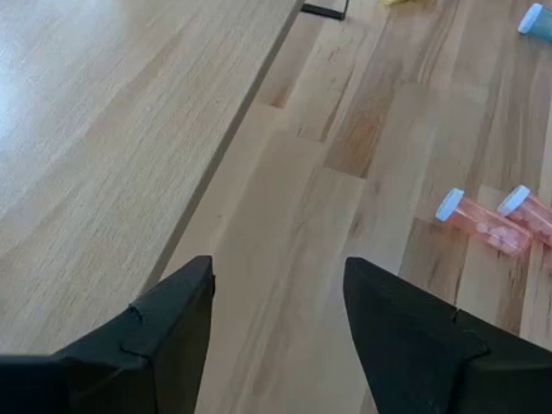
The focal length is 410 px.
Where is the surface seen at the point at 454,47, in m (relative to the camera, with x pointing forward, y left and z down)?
(0.409, -0.174, -0.157)

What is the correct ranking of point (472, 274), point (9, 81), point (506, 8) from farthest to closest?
point (506, 8)
point (472, 274)
point (9, 81)

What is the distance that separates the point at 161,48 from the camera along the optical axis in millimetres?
209

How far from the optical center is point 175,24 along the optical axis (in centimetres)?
21.6

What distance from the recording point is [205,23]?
21.6 centimetres

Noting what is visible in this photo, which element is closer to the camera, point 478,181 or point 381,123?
point 478,181

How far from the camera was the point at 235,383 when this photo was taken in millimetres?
273

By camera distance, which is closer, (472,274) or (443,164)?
(472,274)

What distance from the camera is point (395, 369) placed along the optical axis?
81mm

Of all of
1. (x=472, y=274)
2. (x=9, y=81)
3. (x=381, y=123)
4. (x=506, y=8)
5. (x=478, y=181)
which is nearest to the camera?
(x=9, y=81)

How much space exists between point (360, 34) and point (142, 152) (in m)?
0.31

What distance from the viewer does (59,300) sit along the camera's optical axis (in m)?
0.15

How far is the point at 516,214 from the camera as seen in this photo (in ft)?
1.04

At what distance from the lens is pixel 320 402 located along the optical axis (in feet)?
0.88

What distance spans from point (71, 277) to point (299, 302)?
0.583ft

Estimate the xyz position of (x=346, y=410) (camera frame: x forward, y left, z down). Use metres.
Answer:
(0.267, -0.045, 0.133)

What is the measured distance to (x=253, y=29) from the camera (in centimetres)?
21.4

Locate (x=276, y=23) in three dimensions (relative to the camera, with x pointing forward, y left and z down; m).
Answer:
(0.216, 0.000, -0.098)

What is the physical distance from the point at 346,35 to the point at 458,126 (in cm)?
14.4

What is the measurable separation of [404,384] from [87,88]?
0.627ft

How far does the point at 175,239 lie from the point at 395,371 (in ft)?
0.36

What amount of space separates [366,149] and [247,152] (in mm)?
103

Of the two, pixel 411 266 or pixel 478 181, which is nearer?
pixel 411 266
